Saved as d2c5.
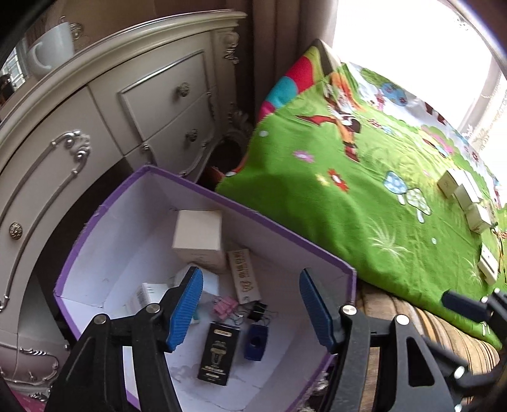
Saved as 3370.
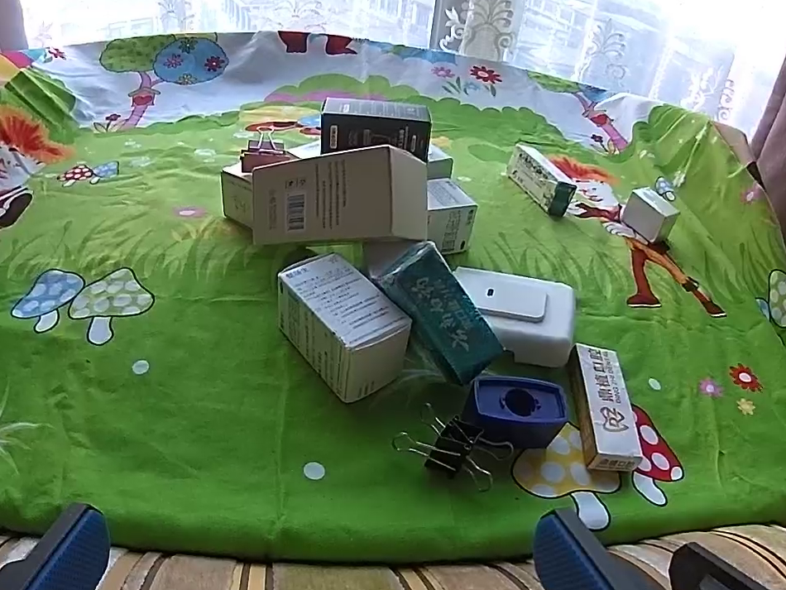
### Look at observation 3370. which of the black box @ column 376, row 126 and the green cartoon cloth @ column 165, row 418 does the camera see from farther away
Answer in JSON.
{"estimate": "black box"}

